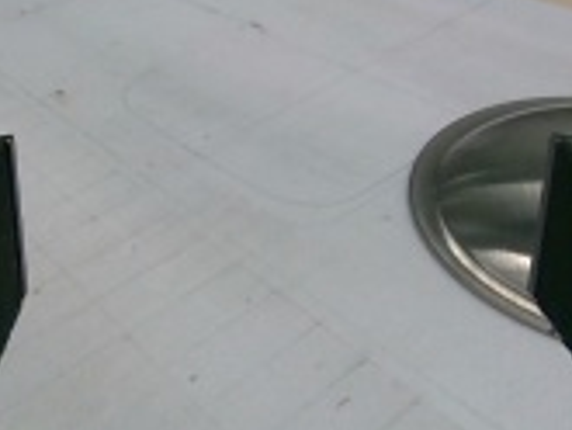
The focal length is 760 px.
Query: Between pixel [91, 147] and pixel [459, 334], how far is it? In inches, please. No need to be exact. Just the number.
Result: 7
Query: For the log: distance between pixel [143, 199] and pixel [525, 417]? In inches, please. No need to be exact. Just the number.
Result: 6
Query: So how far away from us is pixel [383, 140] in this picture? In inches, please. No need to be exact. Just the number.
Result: 13
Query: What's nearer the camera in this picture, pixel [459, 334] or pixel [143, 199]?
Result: pixel [459, 334]
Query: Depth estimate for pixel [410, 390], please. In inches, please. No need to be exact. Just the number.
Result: 9
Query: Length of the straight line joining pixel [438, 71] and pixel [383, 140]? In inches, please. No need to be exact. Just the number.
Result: 3
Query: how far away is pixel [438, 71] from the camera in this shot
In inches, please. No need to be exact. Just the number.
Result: 15
